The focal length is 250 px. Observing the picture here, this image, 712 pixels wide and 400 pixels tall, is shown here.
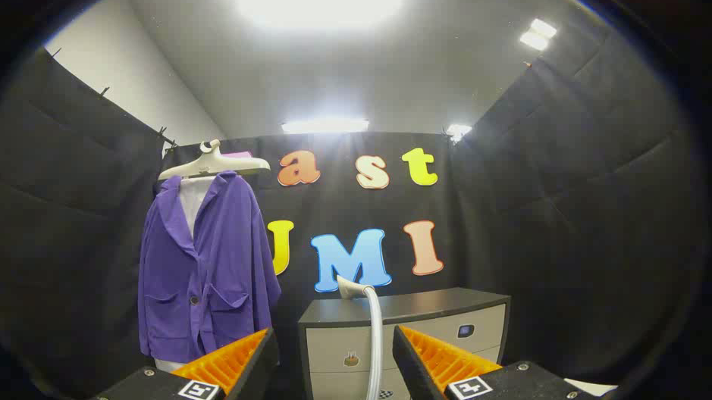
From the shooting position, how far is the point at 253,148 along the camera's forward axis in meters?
1.353

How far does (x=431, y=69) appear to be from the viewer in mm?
2428

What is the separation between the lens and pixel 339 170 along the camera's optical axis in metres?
1.325

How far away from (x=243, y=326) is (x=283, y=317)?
573 millimetres

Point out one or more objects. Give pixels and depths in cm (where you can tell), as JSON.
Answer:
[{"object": "hanger", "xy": [214, 164]}, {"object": "cabinet", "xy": [406, 307], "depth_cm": 54.3}]

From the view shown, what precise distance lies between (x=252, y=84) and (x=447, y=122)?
2.768m

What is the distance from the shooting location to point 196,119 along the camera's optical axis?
2.548 meters

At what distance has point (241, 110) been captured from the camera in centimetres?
298.2

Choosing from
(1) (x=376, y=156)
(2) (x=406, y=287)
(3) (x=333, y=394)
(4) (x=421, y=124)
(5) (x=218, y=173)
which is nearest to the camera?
(3) (x=333, y=394)

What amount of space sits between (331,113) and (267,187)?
7.826 ft

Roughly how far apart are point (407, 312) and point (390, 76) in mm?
2885

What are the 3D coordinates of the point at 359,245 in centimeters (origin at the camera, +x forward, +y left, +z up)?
(112.2, -1.6, -23.6)

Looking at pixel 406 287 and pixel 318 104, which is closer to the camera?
pixel 406 287

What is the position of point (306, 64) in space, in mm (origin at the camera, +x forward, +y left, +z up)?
(2347, 498, 1747)

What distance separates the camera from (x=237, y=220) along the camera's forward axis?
1.859 feet

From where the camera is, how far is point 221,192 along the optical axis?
585mm

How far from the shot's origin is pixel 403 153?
4.538 ft

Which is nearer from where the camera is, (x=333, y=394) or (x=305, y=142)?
(x=333, y=394)
